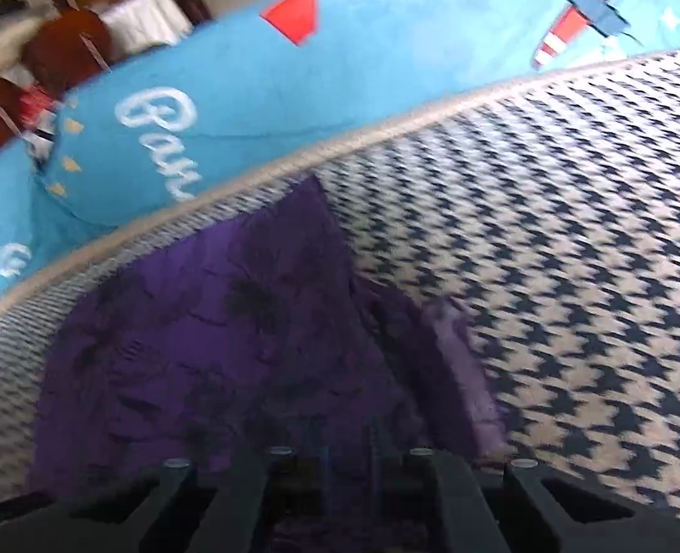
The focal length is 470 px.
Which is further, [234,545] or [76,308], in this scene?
[76,308]

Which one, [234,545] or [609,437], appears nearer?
[234,545]

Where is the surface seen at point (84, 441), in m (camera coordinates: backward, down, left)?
(-0.215, 0.085, 0.138)

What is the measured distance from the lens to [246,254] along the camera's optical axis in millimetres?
302

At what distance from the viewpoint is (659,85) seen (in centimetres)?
35.9

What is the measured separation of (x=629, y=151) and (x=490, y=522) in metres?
0.335

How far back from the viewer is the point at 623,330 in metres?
0.205

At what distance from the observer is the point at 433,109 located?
0.442m

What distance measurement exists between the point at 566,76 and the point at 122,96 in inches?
18.52

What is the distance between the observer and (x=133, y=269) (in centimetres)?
31.6

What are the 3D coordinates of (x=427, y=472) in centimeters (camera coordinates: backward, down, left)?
(-8.6, 3.8, -1.7)

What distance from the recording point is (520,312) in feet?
0.793

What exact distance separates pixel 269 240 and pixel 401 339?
123mm

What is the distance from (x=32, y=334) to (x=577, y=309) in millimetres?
510

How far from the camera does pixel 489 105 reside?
42.6 centimetres

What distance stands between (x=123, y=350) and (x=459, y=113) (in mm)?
362

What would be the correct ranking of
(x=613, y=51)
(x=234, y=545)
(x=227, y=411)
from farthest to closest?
(x=613, y=51), (x=227, y=411), (x=234, y=545)

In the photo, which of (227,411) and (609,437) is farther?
(227,411)

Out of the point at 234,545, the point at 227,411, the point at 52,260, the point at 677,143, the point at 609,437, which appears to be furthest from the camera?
the point at 52,260

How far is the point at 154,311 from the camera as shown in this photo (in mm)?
278

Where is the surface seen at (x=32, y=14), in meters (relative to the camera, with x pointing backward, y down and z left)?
(-1.292, -1.014, 1.146)

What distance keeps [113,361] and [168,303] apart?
0.053 meters

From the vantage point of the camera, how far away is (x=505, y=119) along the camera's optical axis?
394 mm
